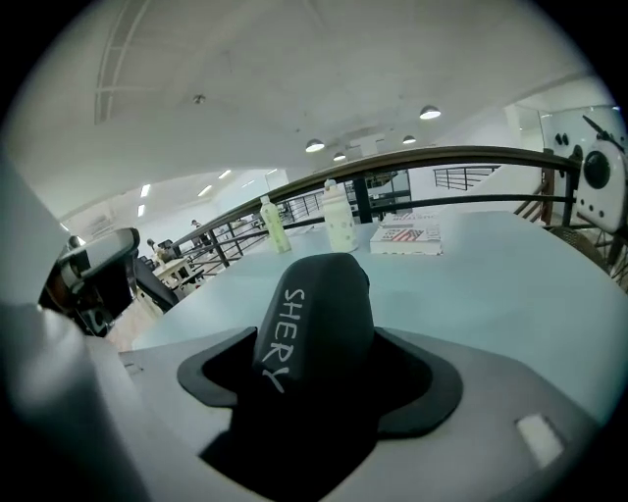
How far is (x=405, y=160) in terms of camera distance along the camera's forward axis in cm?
51.2

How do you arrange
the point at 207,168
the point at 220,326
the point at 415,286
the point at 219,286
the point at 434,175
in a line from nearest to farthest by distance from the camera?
1. the point at 415,286
2. the point at 220,326
3. the point at 219,286
4. the point at 207,168
5. the point at 434,175

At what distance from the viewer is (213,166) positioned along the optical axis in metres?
2.562

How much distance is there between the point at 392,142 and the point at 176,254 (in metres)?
7.703

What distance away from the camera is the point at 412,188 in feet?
20.102

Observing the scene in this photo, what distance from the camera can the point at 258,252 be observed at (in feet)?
2.290

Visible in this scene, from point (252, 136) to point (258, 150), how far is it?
1.330 ft

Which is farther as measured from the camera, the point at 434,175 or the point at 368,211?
the point at 434,175

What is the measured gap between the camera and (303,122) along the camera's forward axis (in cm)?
365.0

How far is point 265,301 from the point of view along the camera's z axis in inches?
12.37

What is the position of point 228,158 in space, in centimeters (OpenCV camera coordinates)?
(-197.5, -223.3, 279.3)

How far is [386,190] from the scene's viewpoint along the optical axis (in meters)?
7.067

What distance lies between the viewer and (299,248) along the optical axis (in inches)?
22.47

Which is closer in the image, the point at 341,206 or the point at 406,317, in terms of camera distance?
the point at 406,317

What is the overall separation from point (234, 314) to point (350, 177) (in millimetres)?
703

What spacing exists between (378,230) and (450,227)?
0.817 ft

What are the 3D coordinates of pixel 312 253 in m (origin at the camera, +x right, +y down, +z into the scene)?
(-0.005, -0.005, 0.488)

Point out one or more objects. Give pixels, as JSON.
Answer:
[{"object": "black glasses case", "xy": [320, 319]}]
